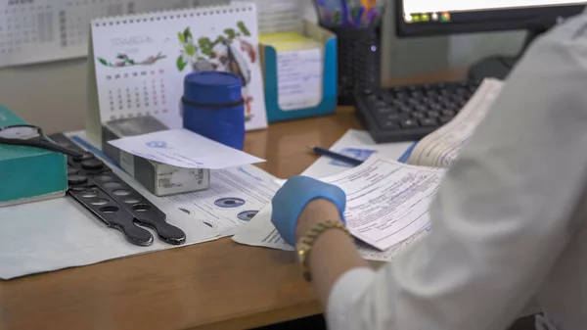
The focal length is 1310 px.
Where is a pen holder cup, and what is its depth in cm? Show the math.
Pixel: (357, 61)
Edge pixels: (352, 104), (360, 28)
Apparent size = sqrt((360 - 352)^2 + (104 - 28)^2) = 76 px
Real size: about 11.1 cm
Depth = focal length * real size / apparent size = 1310 * 11.1 / 76 = 191.3 cm
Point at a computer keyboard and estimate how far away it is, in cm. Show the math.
Pixel: (411, 109)
Edge pixels: (361, 119), (480, 82)
Apparent size = sqrt((480 - 361)^2 + (119 - 82)^2) = 125 px
Real size: about 17.6 cm
Depth = focal length * real size / apparent size = 1310 * 17.6 / 125 = 184.4 cm
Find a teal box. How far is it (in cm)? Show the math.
Pixel: (326, 77)
Edge pixels: (274, 121), (332, 32)
Apparent size = sqrt((332 - 274)^2 + (121 - 32)^2) = 106 px
Real size: about 15.2 cm
Depth = focal length * real size / apparent size = 1310 * 15.2 / 106 = 187.8 cm
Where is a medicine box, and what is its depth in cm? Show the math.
Pixel: (148, 167)
Edge pixels: (103, 124), (197, 190)
Apparent size = sqrt((197 - 103)^2 + (190 - 124)^2) = 115 px
Real size: about 14.1 cm
Depth = focal length * real size / apparent size = 1310 * 14.1 / 115 = 160.6 cm
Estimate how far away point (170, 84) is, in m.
1.777
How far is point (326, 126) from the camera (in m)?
1.853
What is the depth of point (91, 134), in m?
1.774
